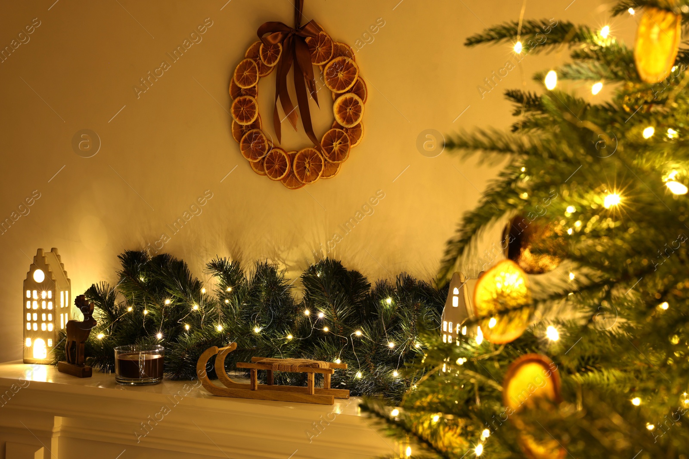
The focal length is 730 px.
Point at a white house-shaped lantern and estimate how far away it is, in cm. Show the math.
Pixel: (45, 306)
Edge pixels: (38, 362), (51, 249)
Size in the image = √((51 − 38)² + (362 − 249)²) = 114 px
Actual size ≈ 21.3 cm
Depth = focal length × actual size ÷ size in the image = 730 × 21.3 ÷ 114 = 136.4 cm
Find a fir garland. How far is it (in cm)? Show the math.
Pixel: (264, 319)
Edge pixels: (63, 333), (435, 328)
Size in the image = √((435 − 63)² + (333 − 328)²) = 372 px
Actual size ≈ 64.0 cm
Depth = focal length × actual size ÷ size in the image = 730 × 64.0 ÷ 372 = 125.6 cm
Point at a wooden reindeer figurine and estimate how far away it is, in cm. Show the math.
Pixel: (78, 340)
Edge pixels: (72, 375), (85, 296)
Size in the image = √((85 − 72)² + (375 − 296)²) = 80 px
Actual size ≈ 14.1 cm
Depth = focal length × actual size ÷ size in the image = 730 × 14.1 ÷ 80 = 128.7 cm
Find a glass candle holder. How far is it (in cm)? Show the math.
Pixel: (139, 364)
Edge pixels: (115, 367), (163, 361)
Size in the image = √((163 − 115)² + (367 − 361)²) = 48 px
Actual size ≈ 8.1 cm
Depth = focal length × actual size ÷ size in the image = 730 × 8.1 ÷ 48 = 123.2 cm
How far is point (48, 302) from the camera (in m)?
1.367
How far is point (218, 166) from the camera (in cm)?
139.2
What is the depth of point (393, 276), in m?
1.300
